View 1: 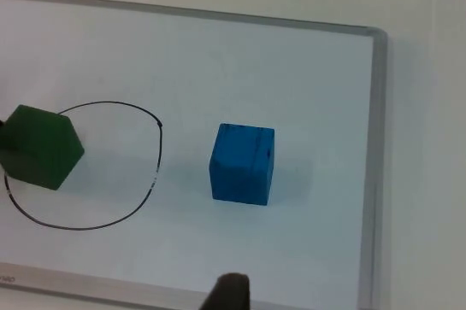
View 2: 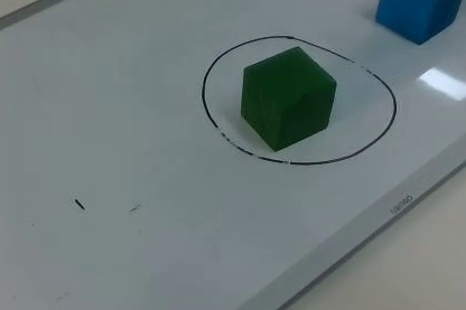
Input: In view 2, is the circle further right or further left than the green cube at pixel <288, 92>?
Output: right
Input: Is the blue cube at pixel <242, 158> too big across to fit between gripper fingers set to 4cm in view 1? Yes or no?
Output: Yes.
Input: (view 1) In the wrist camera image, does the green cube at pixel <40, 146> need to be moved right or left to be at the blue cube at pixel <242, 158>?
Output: right
